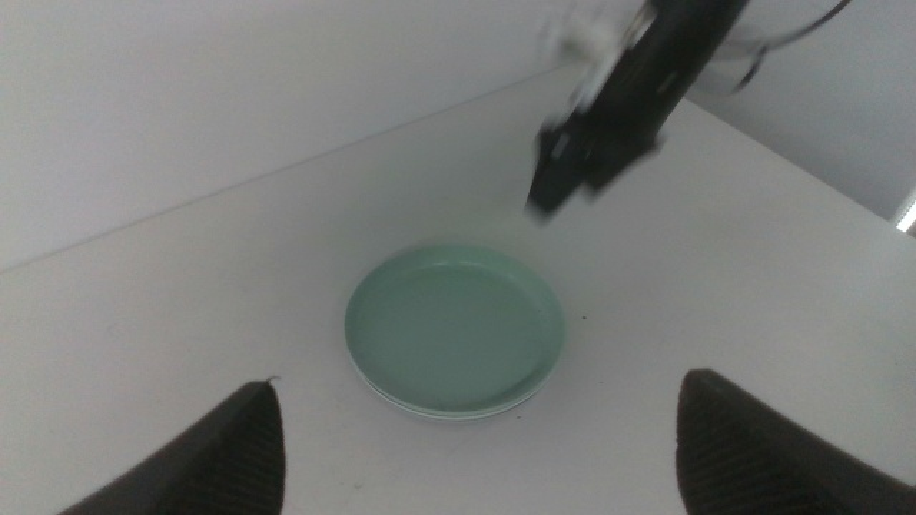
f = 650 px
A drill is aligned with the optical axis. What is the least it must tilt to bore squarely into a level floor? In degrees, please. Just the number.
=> 44
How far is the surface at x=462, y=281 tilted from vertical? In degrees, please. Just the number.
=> 88
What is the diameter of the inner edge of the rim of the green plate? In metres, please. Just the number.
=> 0.174
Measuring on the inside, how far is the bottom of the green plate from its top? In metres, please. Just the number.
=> 0.013
